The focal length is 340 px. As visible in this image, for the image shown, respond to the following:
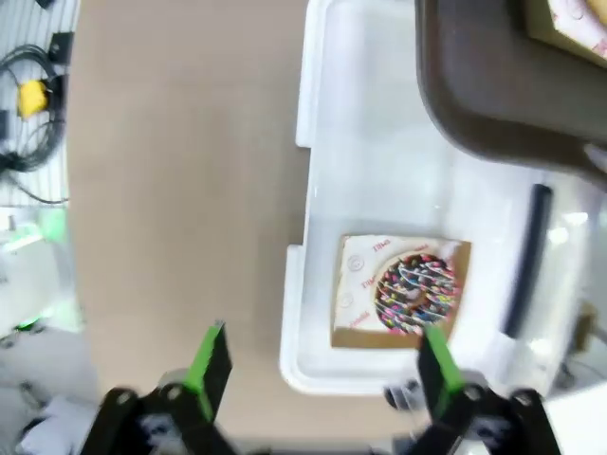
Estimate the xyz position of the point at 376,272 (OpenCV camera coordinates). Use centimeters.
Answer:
(7.3, 4.0, 36.5)

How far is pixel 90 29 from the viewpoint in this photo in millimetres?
285

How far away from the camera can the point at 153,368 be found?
15.44 inches

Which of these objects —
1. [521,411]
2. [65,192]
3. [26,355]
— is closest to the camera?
[521,411]

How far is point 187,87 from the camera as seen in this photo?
31.2 centimetres

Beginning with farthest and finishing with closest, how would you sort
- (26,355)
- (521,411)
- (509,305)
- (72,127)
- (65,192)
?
(26,355), (65,192), (509,305), (72,127), (521,411)

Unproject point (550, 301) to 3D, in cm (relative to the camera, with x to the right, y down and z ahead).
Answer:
(32.9, 9.1, 38.1)

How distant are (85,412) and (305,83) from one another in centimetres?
184.3

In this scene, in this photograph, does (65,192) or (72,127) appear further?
(65,192)

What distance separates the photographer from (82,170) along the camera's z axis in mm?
326

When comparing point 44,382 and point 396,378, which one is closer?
point 396,378

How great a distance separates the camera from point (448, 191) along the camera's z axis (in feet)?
1.13

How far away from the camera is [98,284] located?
361mm

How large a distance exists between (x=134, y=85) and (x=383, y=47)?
0.26 meters

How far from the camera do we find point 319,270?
1.194 ft

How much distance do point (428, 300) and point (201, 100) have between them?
0.31 m

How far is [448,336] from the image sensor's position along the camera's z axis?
0.36 m

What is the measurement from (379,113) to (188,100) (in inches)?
7.60

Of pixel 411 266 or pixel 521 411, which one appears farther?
pixel 411 266

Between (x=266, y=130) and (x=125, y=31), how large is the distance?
0.20 m

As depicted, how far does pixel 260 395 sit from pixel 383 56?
42.1cm

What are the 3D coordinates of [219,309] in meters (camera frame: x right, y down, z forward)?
(-0.100, 0.084, 0.373)

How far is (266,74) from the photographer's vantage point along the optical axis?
1.023 ft
